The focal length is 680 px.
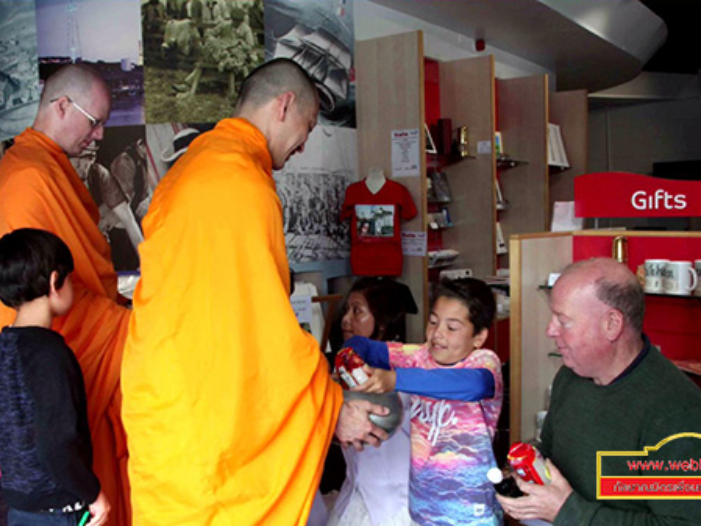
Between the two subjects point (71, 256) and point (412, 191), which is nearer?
point (71, 256)

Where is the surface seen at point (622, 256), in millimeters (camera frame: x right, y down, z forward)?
(1143, -26, 2888)

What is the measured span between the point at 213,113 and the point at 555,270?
2589 mm

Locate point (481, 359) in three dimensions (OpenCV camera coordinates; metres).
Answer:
(0.43, 0.32, 2.23)

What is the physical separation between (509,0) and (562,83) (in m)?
4.99

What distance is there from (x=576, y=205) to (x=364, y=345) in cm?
129

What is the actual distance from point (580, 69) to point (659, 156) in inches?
170

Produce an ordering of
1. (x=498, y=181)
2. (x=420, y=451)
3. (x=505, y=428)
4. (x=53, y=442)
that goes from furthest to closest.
1. (x=498, y=181)
2. (x=505, y=428)
3. (x=420, y=451)
4. (x=53, y=442)

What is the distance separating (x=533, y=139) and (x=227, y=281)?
6.21 metres

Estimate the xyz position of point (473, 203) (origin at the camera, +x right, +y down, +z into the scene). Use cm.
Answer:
(113, -55, 628)

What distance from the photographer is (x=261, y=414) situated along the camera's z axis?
1.57 m

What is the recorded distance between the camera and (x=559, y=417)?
6.12 feet

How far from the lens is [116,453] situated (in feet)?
7.59

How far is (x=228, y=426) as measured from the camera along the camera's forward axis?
1535mm

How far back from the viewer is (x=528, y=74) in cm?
866

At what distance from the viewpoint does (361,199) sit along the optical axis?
17.1ft

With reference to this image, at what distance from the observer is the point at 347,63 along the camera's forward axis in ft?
17.4

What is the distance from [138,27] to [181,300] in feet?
11.2

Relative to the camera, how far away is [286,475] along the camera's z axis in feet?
5.26

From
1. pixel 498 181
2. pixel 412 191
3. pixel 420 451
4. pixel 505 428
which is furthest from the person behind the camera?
pixel 498 181

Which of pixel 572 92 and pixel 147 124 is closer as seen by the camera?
pixel 147 124

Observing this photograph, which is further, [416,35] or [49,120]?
[416,35]

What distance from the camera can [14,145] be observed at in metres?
2.32
